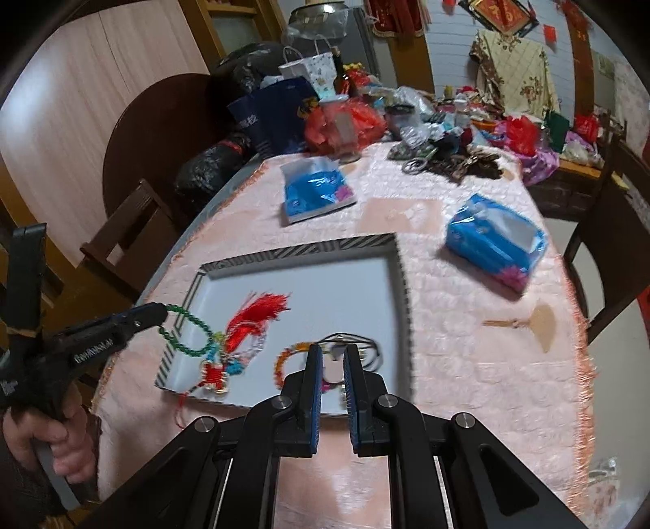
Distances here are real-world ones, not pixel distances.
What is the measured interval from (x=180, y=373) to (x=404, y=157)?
24.70 inches

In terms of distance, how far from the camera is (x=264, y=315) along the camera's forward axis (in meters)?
0.34

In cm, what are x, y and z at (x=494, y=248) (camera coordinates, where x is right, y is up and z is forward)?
(20.5, 4.9, 25.4)

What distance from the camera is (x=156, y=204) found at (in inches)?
31.32

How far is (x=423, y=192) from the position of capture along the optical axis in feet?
1.39

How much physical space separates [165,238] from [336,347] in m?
0.90

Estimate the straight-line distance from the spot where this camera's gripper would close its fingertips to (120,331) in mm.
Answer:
146

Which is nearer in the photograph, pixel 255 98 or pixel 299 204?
pixel 299 204

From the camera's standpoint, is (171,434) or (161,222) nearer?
(171,434)

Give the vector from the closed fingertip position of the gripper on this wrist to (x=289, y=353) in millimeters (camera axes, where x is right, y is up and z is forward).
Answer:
(-45, -40, 163)

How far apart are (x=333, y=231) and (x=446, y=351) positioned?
265 mm

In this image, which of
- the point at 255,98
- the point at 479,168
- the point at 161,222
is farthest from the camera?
the point at 161,222

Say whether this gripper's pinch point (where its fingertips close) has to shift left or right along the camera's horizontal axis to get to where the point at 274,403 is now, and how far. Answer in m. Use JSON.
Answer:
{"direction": "left", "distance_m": 0.018}

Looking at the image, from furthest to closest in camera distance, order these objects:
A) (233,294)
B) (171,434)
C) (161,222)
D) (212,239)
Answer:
(161,222) → (212,239) → (233,294) → (171,434)

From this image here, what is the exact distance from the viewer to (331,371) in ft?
0.82

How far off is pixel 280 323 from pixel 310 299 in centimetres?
5.1

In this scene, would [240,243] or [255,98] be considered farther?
[255,98]

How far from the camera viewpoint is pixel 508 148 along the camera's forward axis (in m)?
1.08

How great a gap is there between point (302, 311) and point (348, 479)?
211 millimetres

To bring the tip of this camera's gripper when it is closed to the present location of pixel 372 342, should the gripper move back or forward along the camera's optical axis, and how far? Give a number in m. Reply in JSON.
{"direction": "forward", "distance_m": 0.143}

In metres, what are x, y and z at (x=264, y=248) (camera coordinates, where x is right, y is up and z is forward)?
(-0.112, 0.074, 0.440)

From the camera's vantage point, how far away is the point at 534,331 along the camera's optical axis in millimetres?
215

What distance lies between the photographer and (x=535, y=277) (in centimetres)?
25.4

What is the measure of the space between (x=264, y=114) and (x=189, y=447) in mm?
867

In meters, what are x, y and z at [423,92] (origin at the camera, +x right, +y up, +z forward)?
(0.322, 0.651, 0.599)

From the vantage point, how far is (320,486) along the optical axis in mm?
189

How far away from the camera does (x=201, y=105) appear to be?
0.95 m
